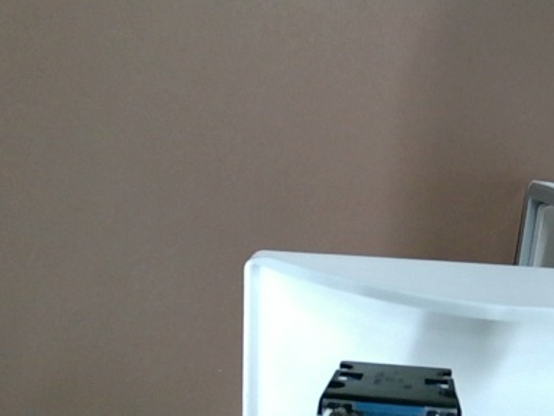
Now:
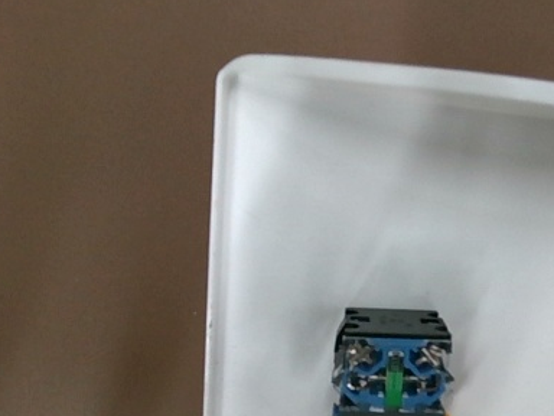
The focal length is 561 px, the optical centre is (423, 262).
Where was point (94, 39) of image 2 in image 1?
[122, 139]
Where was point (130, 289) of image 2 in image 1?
[161, 353]
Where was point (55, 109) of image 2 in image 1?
[90, 201]
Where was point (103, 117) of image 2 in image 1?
[132, 206]
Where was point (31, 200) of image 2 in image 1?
[71, 280]
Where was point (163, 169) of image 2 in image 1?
[187, 249]
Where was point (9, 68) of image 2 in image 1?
[49, 168]
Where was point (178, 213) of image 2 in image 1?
[201, 286]
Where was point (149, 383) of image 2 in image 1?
out of view
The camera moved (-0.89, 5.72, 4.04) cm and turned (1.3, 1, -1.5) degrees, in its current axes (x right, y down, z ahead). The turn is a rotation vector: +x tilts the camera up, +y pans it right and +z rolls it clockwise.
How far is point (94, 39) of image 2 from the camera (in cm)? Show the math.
Same point in image 1: (122, 139)
Lens distortion: small
Without the rotation = (122, 139) rotated by (-1.3, -1, 1.5) degrees = (114, 143)
Shift in y = 143 − 39 = 104 px
Pixels from centre = 143 − 262 = -119 px
Depth = (focal length × move down − pixels from centre × move ahead) ÷ shift = (561 × 5.72 − (-119) × 4.04) ÷ 104 = (3208.92 − (-480.76)) ÷ 104 = 3689.68 ÷ 104 = 35.5 cm
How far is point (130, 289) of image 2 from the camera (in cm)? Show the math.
Same point in image 1: (161, 353)
Lens distortion: small
Without the rotation = (161, 353) rotated by (-1.3, -1, 1.5) degrees = (145, 360)
Shift in y = 360 − 289 = 71 px
Pixels from centre = 360 − 262 = 98 px
Depth = (focal length × move down − pixels from centre × move ahead) ÷ shift = (561 × 5.72 − 98 × 4.04) ÷ 71 = (3208.92 − 395.92) ÷ 71 = 2813 ÷ 71 = 39.6 cm
